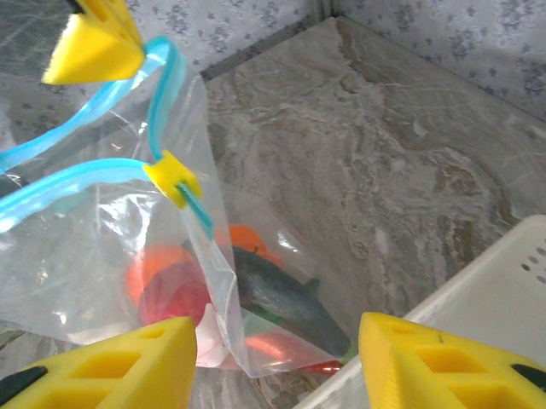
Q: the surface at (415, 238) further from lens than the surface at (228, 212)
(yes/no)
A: no
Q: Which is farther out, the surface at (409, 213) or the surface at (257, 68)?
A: the surface at (257, 68)
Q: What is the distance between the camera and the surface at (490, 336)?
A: 29.1 centimeters
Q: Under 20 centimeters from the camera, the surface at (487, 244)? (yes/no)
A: no
